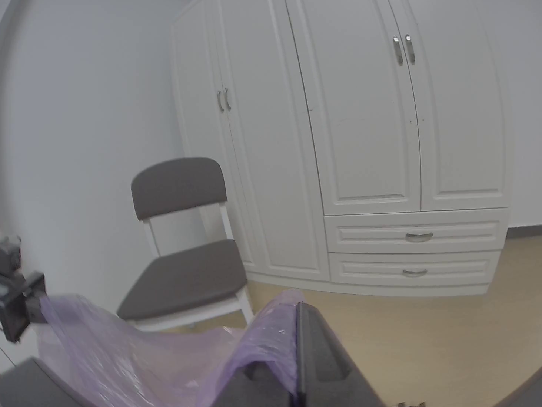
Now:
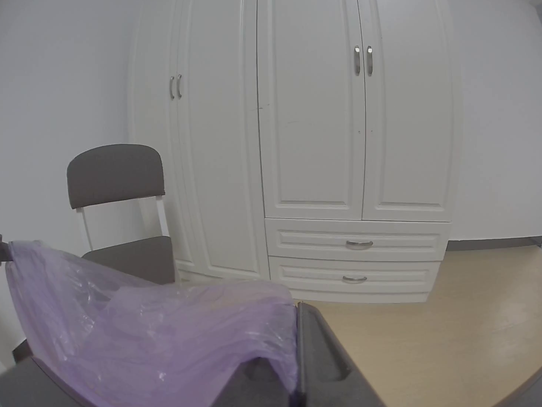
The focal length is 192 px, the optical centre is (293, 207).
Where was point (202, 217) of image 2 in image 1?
[262, 219]
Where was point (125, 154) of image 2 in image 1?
[186, 167]
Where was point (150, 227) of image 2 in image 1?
[213, 232]
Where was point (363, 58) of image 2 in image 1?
[403, 47]
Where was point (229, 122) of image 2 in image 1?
[280, 127]
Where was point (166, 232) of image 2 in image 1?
[230, 235]
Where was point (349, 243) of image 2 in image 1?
[409, 236]
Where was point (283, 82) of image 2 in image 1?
[328, 82]
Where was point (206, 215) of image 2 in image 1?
[266, 217]
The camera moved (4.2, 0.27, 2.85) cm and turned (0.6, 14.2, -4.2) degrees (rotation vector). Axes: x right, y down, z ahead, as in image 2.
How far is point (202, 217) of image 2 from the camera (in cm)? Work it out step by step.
In image 1: (262, 219)
Lens distortion: too large to triangulate
Estimated depth ~ 87.4 cm
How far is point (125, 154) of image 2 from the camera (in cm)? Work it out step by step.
In image 1: (186, 167)
Lens distortion: too large to triangulate
Estimated depth ~ 54.5 cm
